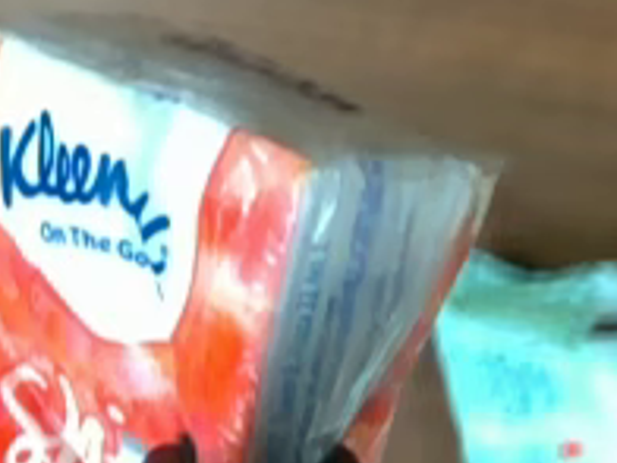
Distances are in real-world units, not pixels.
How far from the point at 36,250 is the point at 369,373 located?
0.037m

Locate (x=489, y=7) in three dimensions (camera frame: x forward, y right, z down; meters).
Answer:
(0.252, 0.045, -0.056)

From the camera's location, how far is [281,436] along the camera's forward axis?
84 millimetres

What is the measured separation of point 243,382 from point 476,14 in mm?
188

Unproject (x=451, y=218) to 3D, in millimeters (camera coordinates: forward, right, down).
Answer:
(93, 13, -1)

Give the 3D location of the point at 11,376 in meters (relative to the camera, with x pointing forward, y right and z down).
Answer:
(0.113, -0.033, 0.016)

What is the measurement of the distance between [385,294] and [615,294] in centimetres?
16.3

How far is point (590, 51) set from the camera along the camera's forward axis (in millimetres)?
249

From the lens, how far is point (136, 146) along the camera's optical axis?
3.59 inches

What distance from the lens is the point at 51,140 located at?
0.099 meters

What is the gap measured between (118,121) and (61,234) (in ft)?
0.047

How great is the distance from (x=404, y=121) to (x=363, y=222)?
0.605 feet

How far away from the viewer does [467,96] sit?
25.9 cm

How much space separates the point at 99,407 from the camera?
0.336 ft

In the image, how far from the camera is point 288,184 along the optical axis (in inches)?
3.13

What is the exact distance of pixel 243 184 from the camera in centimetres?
8.3

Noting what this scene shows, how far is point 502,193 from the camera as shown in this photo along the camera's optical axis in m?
0.264
